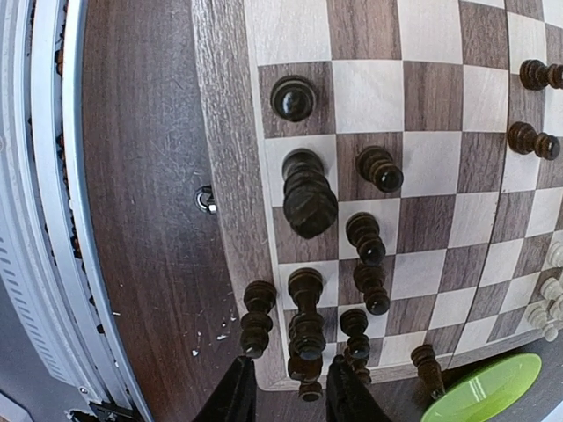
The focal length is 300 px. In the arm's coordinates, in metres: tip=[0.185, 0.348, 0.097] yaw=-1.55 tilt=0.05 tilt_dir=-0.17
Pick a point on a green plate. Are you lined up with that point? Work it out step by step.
Green plate: at (487, 391)
Where the gripper would land: (289, 314)
Error right in the image ≈ 0.222 m
Error up in the image ≈ -0.201 m
Image right, in the arm's axes = (cos(yaw), sin(yaw)) = (cos(-1.55), sin(-1.55)) = (0.021, -1.000)
Image up, in the arm's axes = (-sin(yaw), cos(yaw)) = (1.000, 0.021)
Move = error right × image right + error up × image up = 0.222 × (0.021, -1.000) + (-0.201) × (1.000, 0.021) = (-0.196, -0.226) m
Goal = tip + move = (0.185, 0.348) + (-0.196, -0.226) = (-0.011, 0.122) m
Length of the move = √((-0.196)² + (-0.226)²) = 0.299 m
Lined up (within 0.02 m)? 0.299 ≥ 0.02, so no
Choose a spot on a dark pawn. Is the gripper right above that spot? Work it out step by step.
Dark pawn: at (376, 166)
Where the gripper would land: (289, 314)
Error right in the image ≈ 0.032 m
Error up in the image ≈ 0.060 m
Image right, in the arm's axes = (cos(yaw), sin(yaw)) = (cos(-1.55), sin(-1.55)) = (0.021, -1.000)
Image up, in the arm's axes = (-sin(yaw), cos(yaw)) = (1.000, 0.021)
Move = error right × image right + error up × image up = 0.032 × (0.021, -1.000) + 0.060 × (1.000, 0.021) = (0.061, -0.031) m
Goal = tip + move = (0.185, 0.348) + (0.061, -0.031) = (0.246, 0.317) m
Length of the move = √(0.061² + (-0.031)²) = 0.068 m
Lined up (within 0.02 m)? 0.068 ≥ 0.02, so no
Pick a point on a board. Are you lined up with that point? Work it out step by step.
Board: at (415, 78)
Where the gripper would land: (289, 314)
Error right in the image ≈ 0.055 m
Error up in the image ≈ 0.094 m
Image right, in the arm's axes = (cos(yaw), sin(yaw)) = (cos(-1.55), sin(-1.55)) = (0.021, -1.000)
Image up, in the arm's axes = (-sin(yaw), cos(yaw)) = (1.000, 0.021)
Move = error right × image right + error up × image up = 0.055 × (0.021, -1.000) + 0.094 × (1.000, 0.021) = (0.095, -0.053) m
Goal = tip + move = (0.185, 0.348) + (0.095, -0.053) = (0.280, 0.295) m
Length of the move = √(0.095² + (-0.053)²) = 0.109 m
Lined up (within 0.02 m)? 0.109 ≥ 0.02, so no
